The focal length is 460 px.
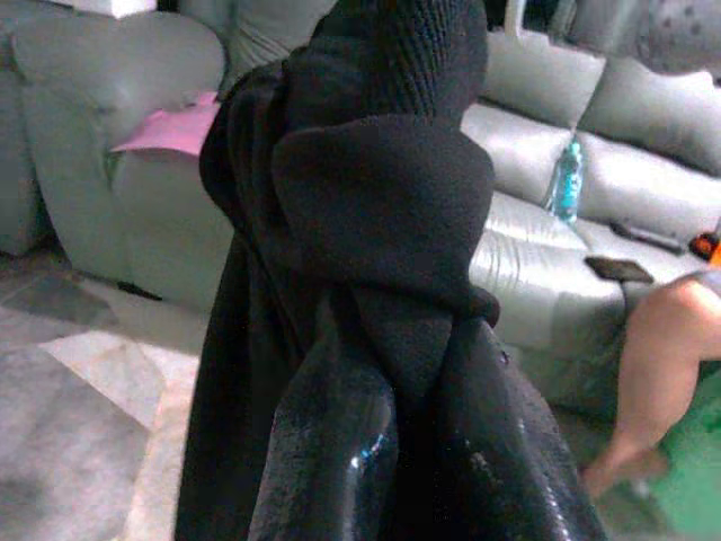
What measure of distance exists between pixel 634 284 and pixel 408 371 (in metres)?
1.15

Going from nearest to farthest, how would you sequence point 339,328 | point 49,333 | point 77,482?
point 339,328, point 77,482, point 49,333

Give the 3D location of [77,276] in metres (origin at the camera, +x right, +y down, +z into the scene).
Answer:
(-0.710, 0.011, 1.121)

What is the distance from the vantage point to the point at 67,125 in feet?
2.83

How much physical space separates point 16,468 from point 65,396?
14.6cm

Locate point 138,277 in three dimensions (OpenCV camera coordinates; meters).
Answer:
(-0.528, 0.013, 1.062)

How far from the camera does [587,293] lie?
1.01m

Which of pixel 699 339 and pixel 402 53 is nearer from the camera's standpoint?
pixel 402 53

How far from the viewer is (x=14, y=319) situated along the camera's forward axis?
980mm

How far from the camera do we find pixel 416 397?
63mm

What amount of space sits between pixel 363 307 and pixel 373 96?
0.126 ft

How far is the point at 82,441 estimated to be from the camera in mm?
847

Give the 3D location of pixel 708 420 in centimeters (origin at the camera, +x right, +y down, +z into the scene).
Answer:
(74.3, 31.8, 96.1)

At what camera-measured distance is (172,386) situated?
0.98m

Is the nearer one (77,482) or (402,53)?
(402,53)

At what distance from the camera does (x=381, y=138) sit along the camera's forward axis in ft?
0.23

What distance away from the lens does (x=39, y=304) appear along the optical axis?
1027 millimetres

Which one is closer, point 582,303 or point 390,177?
point 390,177

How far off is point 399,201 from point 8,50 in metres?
1.08

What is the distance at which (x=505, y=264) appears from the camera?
1.01 m

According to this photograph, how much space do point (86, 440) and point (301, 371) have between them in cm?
98.4

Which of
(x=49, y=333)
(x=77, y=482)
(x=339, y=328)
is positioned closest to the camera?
(x=339, y=328)
